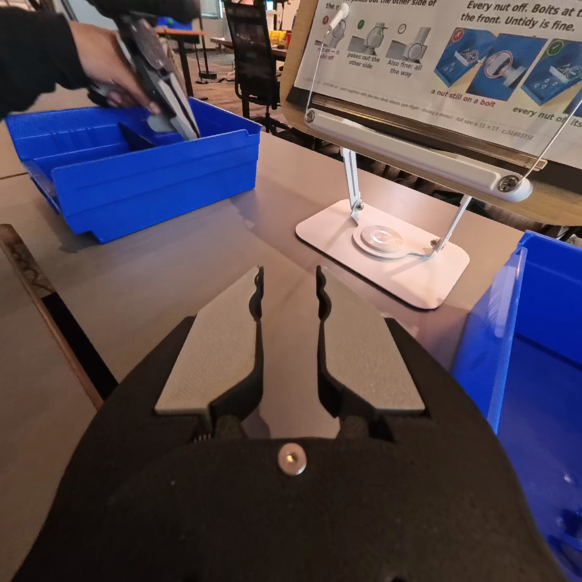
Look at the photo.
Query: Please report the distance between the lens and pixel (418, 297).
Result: 296 mm
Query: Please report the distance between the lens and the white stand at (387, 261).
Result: 339 mm
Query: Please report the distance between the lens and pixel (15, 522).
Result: 149 mm
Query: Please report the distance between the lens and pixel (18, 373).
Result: 208 mm
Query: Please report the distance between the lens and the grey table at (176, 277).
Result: 296 mm
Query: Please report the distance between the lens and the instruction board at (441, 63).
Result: 196 mm
